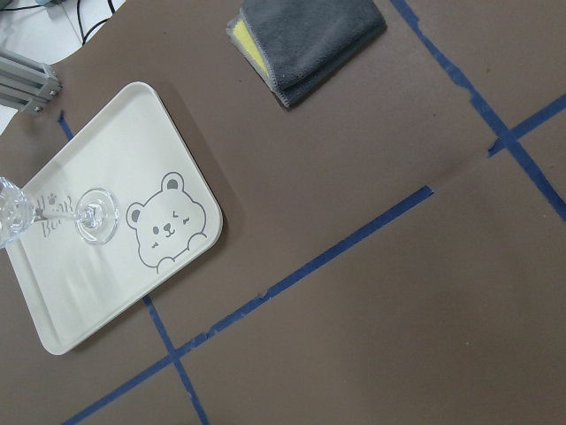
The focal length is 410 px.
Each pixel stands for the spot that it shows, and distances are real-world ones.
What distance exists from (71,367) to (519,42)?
1.958 feet

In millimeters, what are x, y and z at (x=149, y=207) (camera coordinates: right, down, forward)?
(-156, -4, 475)

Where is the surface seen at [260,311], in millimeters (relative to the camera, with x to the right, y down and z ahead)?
(-24, 101, 414)

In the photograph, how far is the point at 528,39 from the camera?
333 mm

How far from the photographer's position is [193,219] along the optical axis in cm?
45.0

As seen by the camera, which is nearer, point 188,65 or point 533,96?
point 533,96

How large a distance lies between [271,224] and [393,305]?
0.140 meters

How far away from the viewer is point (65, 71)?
54.3 centimetres

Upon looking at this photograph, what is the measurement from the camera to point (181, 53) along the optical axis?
0.470 meters

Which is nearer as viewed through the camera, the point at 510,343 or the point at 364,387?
the point at 510,343

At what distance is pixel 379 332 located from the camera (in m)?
0.367

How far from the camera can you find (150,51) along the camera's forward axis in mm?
489

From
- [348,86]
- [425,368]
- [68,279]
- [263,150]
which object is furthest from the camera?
[68,279]

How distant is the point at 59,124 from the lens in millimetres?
543

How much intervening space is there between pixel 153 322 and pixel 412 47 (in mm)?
394

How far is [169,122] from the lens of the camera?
1.526 ft

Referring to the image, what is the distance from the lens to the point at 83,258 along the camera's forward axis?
20.17 inches

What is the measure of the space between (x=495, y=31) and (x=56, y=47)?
2.144ft

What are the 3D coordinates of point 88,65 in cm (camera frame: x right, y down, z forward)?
(-25.2, -18.9, 52.7)

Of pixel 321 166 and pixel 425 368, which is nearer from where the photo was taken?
pixel 425 368

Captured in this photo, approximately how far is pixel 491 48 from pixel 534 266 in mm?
184

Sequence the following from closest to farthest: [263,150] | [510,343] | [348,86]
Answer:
[510,343] < [348,86] < [263,150]

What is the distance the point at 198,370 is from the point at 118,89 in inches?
13.63
